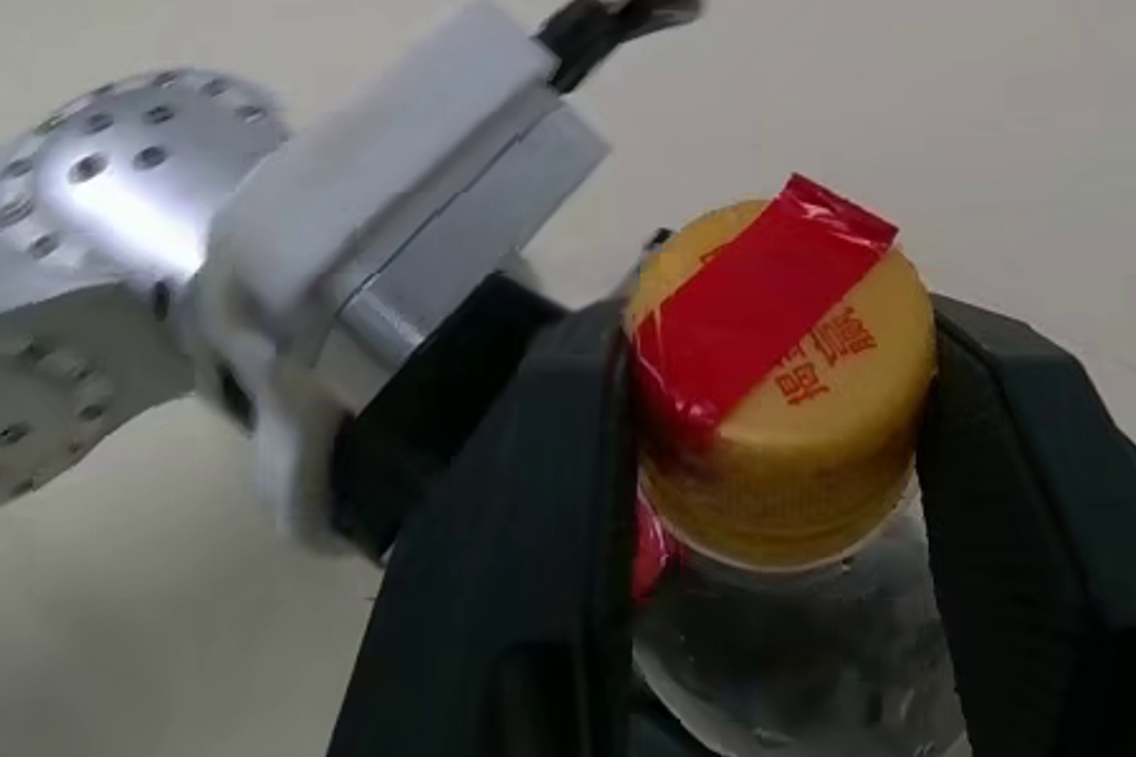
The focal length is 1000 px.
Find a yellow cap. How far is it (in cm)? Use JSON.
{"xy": [788, 386], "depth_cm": 8.7}
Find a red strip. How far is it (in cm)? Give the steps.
Position in the image: (755, 297)
Opposite edges: (656, 401), (846, 201)
Span in pixels = √((846 − 656)² + (401 − 201)²) = 276 px
Real span ≈ 2.5 cm
Depth = focal length × real span / span in pixels = 1000 × 2.5 / 276 = 9.1 cm
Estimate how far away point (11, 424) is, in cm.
19.7
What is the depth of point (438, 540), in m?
0.065
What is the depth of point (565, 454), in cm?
6.9
